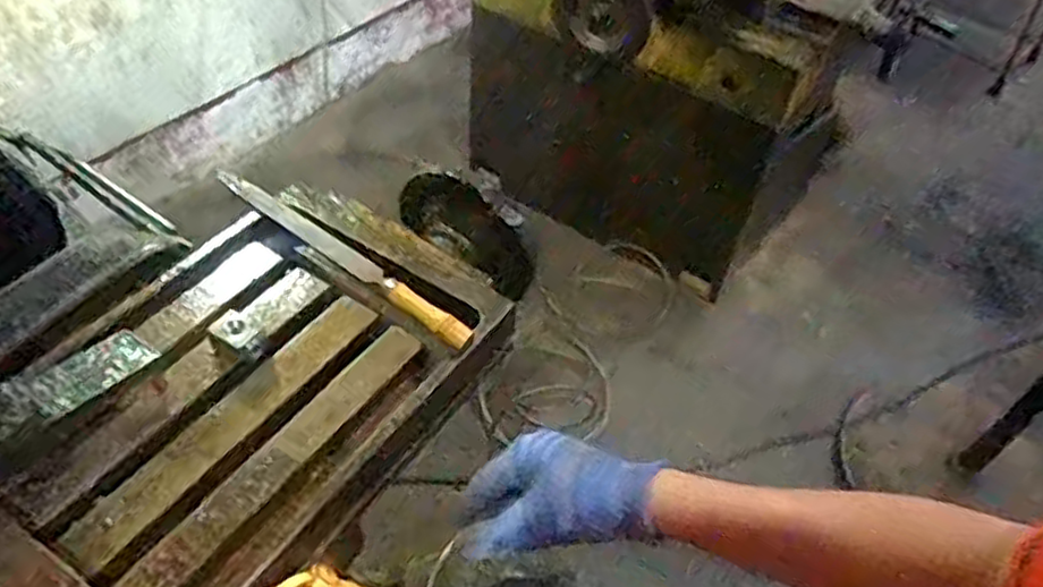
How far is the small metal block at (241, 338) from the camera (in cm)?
54.2
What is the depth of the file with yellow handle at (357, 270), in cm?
62.4
